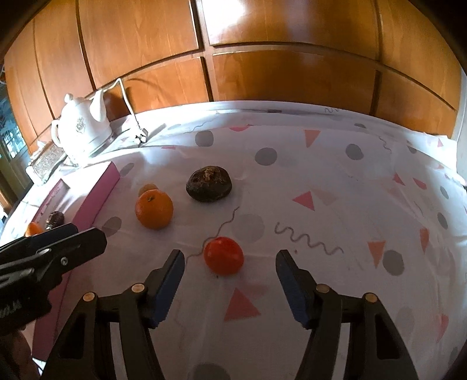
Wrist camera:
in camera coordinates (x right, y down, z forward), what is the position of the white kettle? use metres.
[-0.349, -0.178, 0.295]
